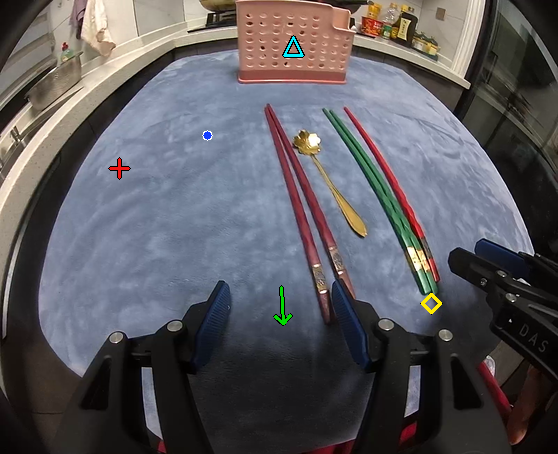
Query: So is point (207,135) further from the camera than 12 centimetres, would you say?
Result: yes
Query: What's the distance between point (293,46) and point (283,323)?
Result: 34.6 centimetres
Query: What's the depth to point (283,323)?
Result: 12.2 centimetres
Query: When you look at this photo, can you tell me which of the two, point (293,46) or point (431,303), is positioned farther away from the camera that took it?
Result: point (293,46)
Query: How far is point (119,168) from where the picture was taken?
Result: 18.8 centimetres
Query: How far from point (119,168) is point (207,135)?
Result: 11.1 centimetres
